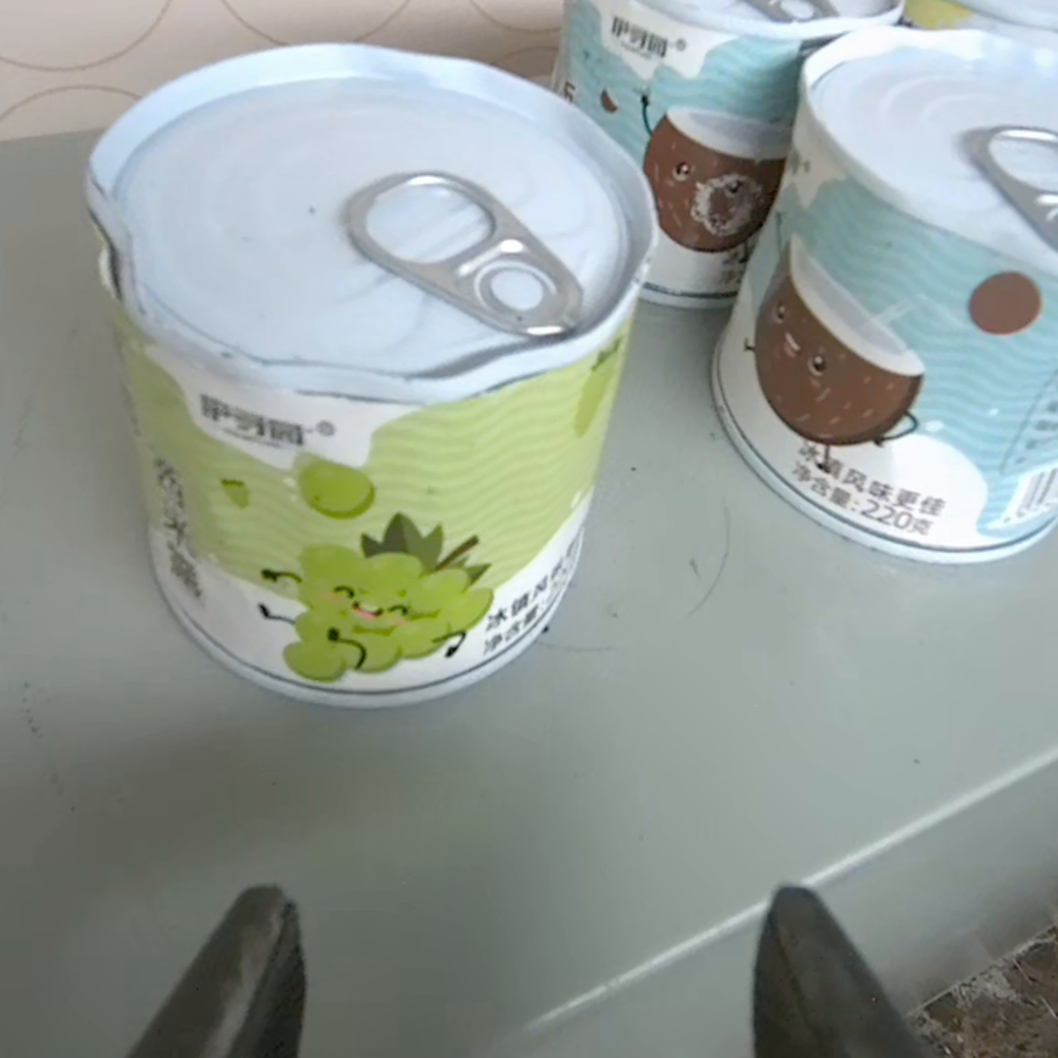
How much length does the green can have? About 9.4 cm
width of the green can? About 6.3 cm
